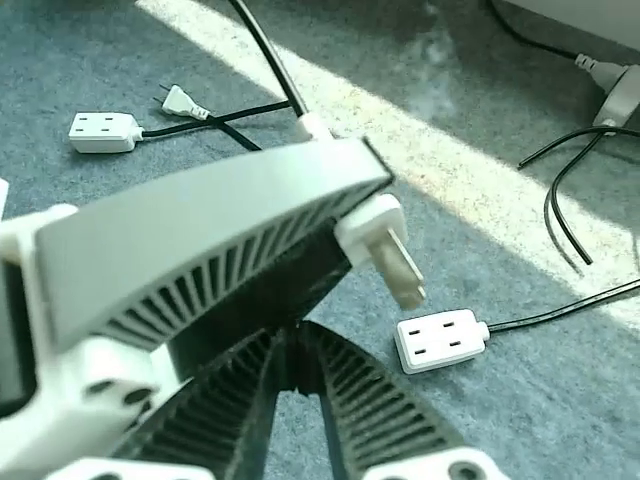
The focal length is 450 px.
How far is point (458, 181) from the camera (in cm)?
34.4
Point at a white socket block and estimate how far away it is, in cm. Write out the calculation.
Pixel: (440, 341)
Endpoints: (397, 349), (488, 329)
Apparent size = √((488 − 397)² + (349 − 329)²) = 93 px
Real size ≈ 5.9 cm
Distance from the camera = focal length × real size / apparent size = 450 × 5.9 / 93 = 28.5 cm
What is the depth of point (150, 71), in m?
0.425
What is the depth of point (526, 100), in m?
0.375
